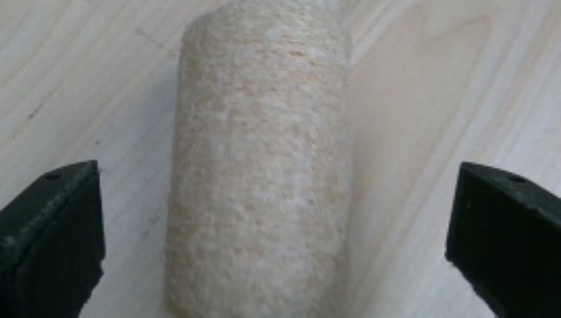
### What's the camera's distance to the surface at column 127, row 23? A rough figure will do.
162 mm

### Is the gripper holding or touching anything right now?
No, the fingers are open with a gap on each side and aren't holding anything.

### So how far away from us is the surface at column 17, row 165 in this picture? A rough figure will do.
146 mm

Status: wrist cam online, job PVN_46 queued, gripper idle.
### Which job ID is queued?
PVN_46

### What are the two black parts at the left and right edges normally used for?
gripping objects

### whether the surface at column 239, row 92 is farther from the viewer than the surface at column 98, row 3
no

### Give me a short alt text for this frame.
A pale beige, rough-textured cylinder lies on a light wood surface between two black gripper fingers.

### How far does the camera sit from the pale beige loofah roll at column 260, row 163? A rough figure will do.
101 mm

